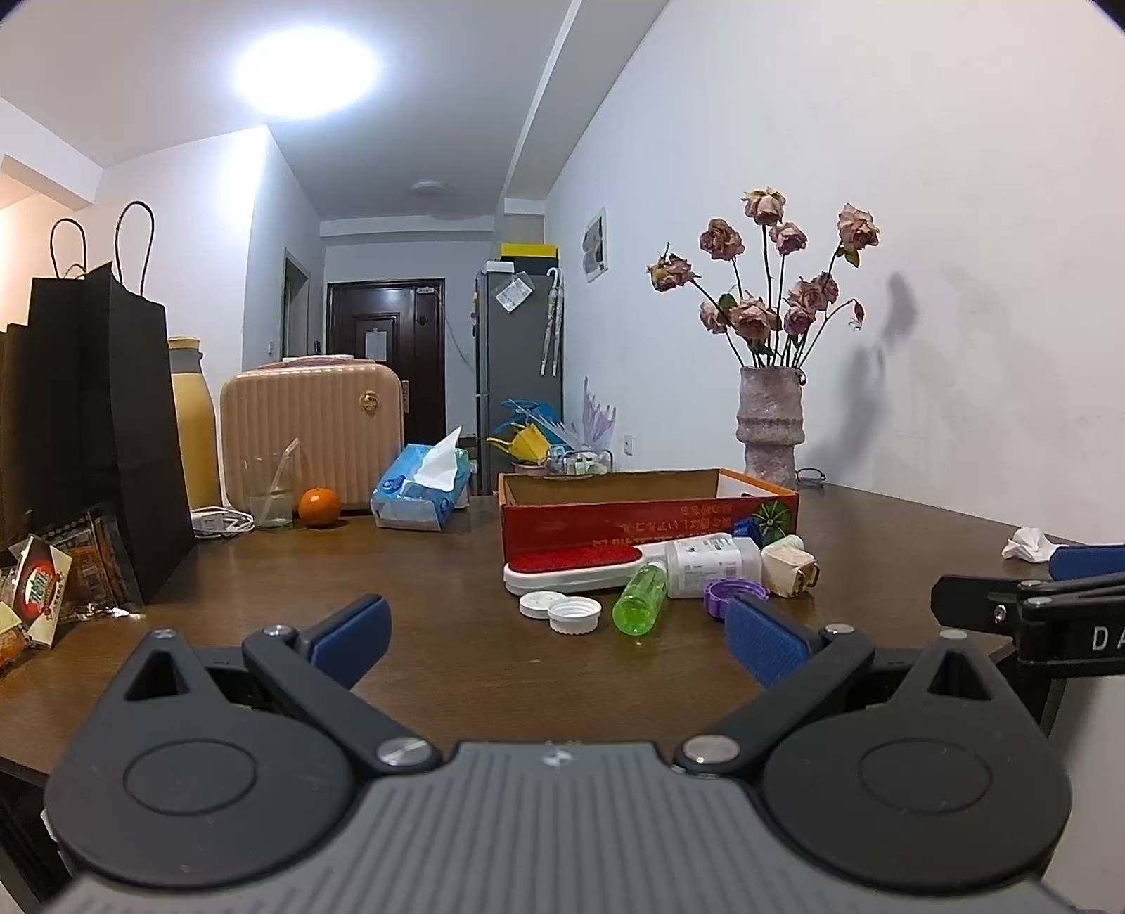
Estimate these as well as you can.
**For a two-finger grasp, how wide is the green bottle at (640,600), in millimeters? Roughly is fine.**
About 34 millimetres.

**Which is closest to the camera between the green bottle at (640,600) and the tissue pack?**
The green bottle is closer.

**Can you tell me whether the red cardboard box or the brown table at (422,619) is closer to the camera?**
The brown table is closer to the camera.

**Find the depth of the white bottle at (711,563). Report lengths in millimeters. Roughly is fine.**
Depth: 433 millimetres.

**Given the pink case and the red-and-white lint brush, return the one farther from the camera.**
The pink case is more distant.

